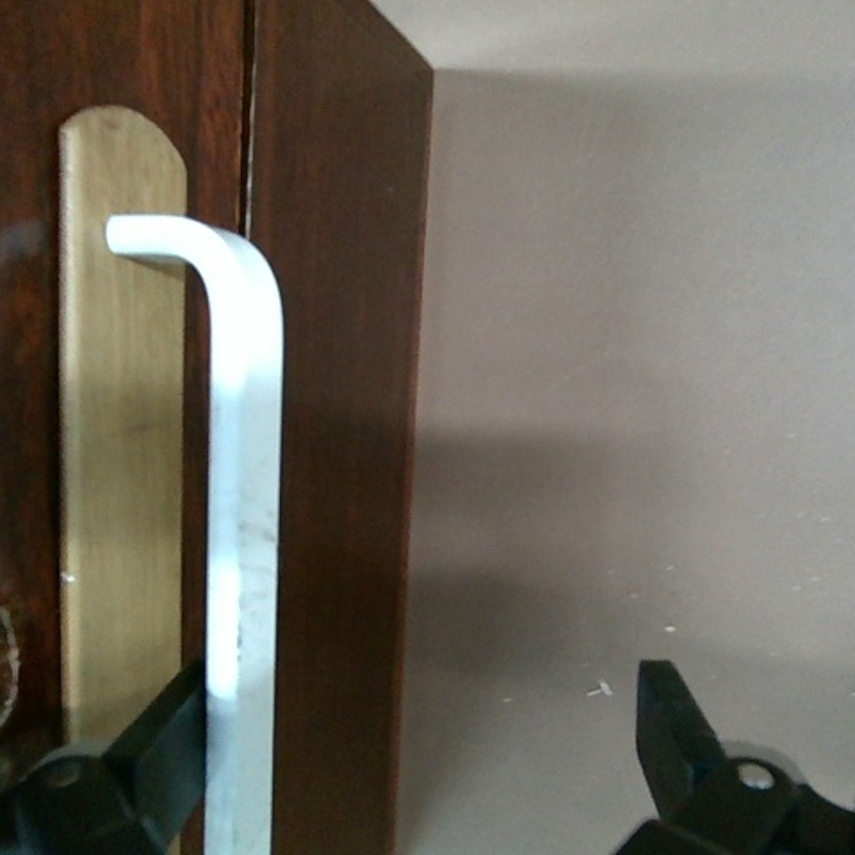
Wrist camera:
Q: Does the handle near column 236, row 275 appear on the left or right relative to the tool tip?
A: left
